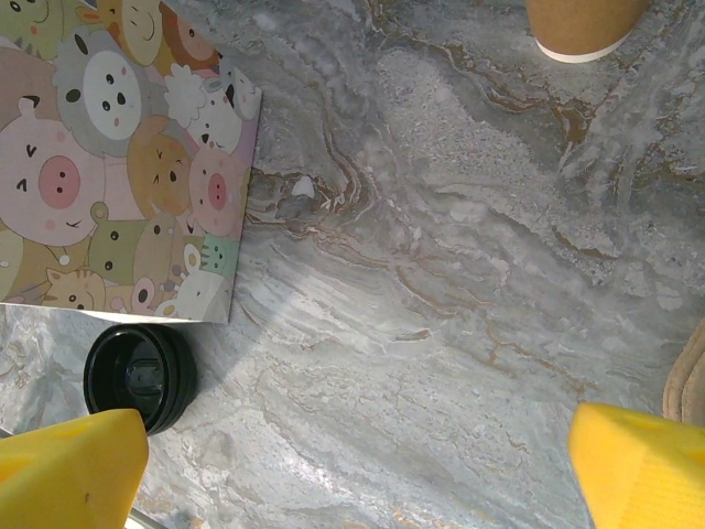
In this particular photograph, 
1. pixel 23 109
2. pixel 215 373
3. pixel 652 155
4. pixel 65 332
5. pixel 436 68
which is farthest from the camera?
pixel 65 332

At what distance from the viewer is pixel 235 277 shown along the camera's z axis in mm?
359

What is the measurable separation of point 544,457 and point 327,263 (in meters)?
0.191

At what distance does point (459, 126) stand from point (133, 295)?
0.247 meters

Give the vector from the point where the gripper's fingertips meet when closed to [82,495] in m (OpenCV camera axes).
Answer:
(-0.048, 0.004, -0.020)

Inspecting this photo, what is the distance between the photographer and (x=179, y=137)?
29.7 cm

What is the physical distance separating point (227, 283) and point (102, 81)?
0.539 feet

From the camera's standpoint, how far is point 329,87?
0.358 metres

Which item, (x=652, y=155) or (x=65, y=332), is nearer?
(x=652, y=155)

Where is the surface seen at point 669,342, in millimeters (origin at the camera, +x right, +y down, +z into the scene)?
(174, 43, 235)

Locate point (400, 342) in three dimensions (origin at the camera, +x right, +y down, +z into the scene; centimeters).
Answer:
(3.2, 5.3, 29.5)

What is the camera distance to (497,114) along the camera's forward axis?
11.69 inches

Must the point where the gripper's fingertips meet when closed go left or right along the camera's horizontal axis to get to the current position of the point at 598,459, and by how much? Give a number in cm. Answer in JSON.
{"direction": "right", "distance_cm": 4.8}

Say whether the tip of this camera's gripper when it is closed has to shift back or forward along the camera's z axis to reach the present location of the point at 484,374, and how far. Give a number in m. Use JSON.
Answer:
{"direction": "forward", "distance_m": 0.176}

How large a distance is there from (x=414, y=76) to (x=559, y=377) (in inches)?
9.30

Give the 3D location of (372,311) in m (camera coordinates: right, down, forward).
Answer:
(0.013, 0.033, 0.307)

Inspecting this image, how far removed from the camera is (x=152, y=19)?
0.277 meters

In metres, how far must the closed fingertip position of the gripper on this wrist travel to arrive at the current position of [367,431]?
0.214

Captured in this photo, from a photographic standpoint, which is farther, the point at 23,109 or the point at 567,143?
the point at 567,143

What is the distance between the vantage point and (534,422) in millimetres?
254

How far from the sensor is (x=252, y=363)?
1.113 ft

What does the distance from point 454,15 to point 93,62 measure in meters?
0.250

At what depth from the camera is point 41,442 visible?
2.92 inches

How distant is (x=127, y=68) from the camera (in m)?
0.257

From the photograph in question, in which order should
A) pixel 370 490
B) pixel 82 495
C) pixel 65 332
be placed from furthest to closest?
1. pixel 65 332
2. pixel 370 490
3. pixel 82 495

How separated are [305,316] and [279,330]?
1.00 inches

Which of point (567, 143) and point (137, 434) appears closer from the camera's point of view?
point (137, 434)
